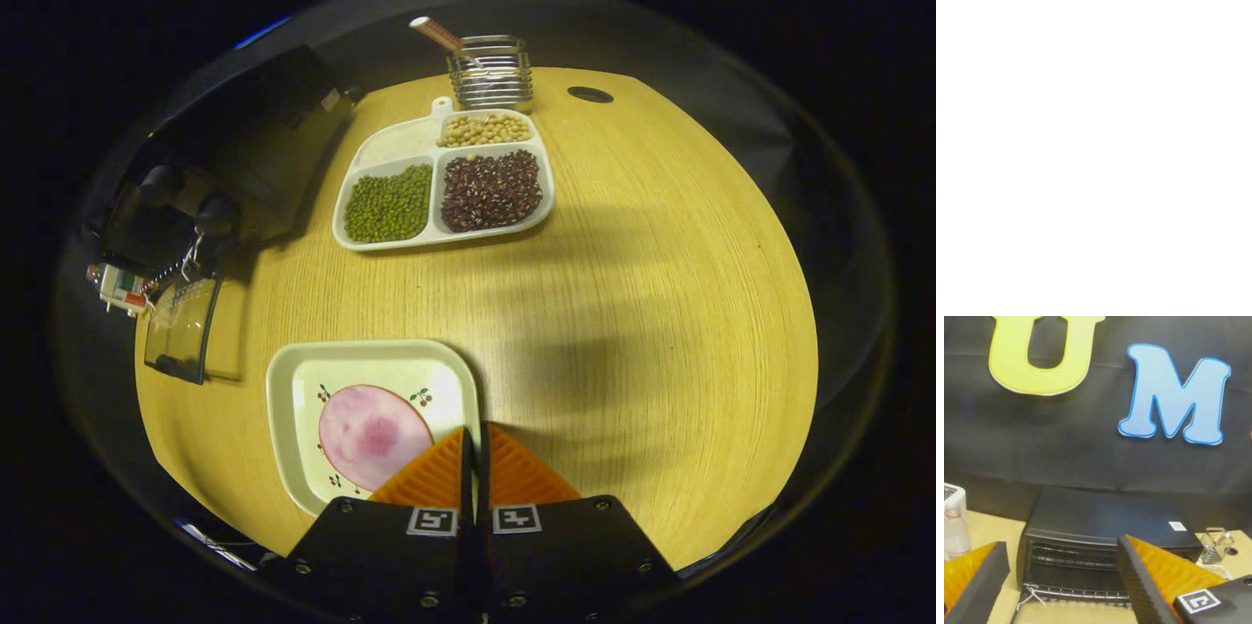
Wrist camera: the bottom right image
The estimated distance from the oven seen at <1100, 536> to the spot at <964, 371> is 64.5cm.
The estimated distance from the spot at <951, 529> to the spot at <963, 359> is 57.0cm.
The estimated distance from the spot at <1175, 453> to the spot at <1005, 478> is 54.1cm.
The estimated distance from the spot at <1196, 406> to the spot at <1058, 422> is 44.5cm.
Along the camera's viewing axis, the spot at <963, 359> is 58.8cm out.
